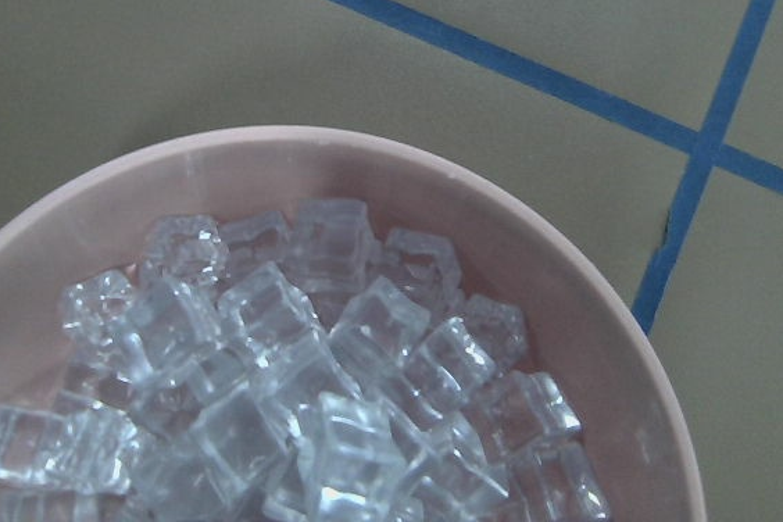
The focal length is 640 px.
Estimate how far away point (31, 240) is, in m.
0.158
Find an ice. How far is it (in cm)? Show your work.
Pixel: (332, 238)
Opposite edges: (327, 291), (330, 198)
Span in pixels = √((330 − 327)² + (291 − 198)²) = 93 px
Real span ≈ 2.9 cm
Depth = focal length × real span ÷ span in pixels = 640 × 2.9 ÷ 93 = 20.0 cm
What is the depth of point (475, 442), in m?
0.194
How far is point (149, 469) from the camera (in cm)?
18.8
